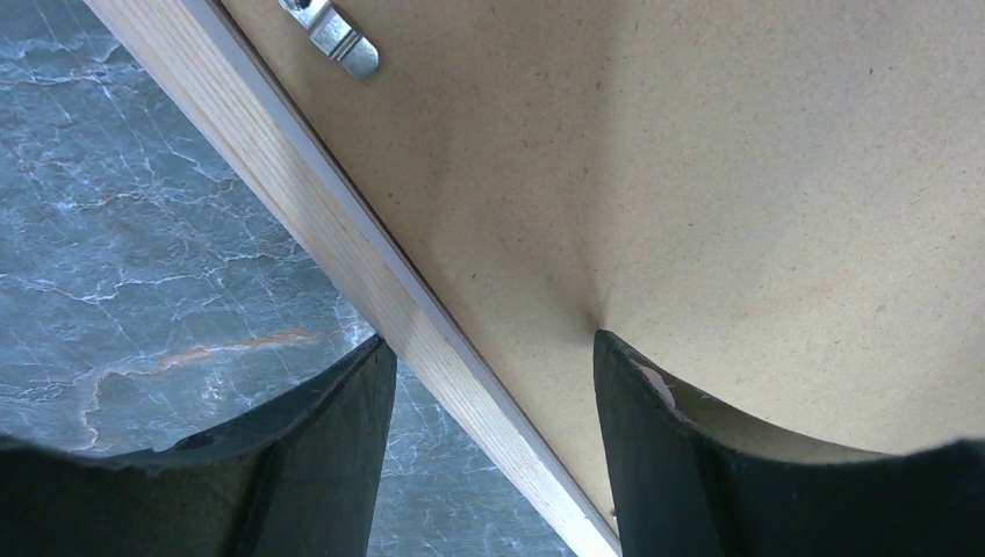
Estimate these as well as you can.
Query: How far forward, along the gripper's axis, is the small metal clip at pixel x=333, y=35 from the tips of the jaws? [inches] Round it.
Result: Roughly 1 in.
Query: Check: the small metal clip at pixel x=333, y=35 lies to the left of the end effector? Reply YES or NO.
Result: YES.
